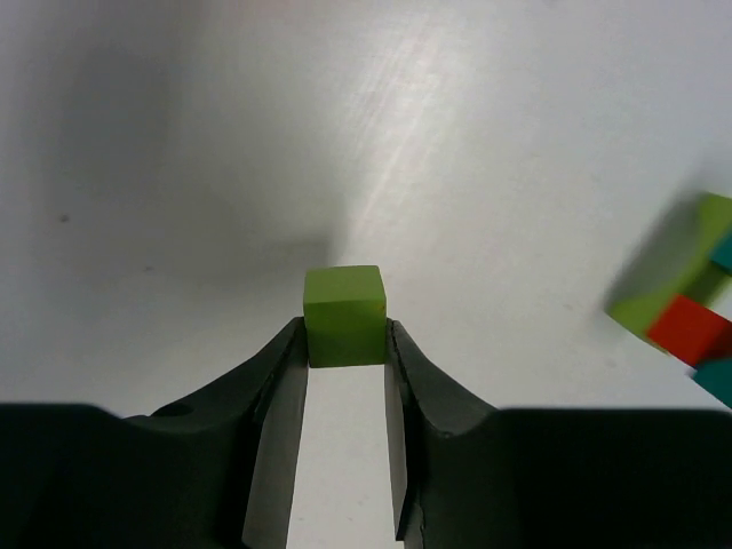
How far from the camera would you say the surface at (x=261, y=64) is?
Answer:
16.0 cm
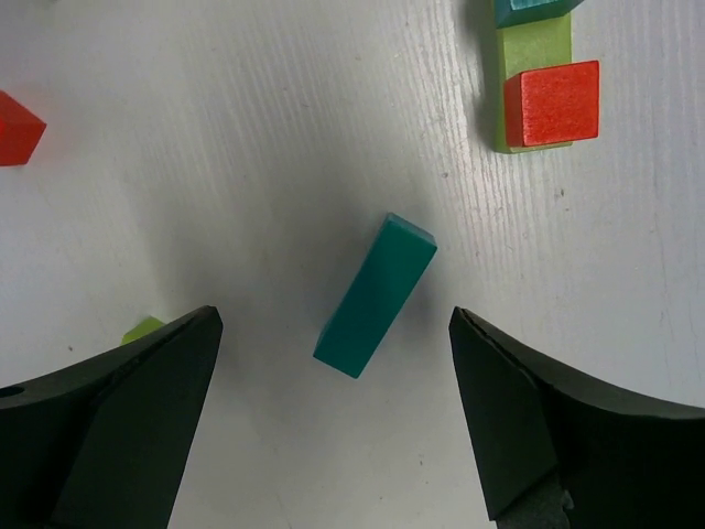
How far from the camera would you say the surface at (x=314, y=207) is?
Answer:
20.9 cm
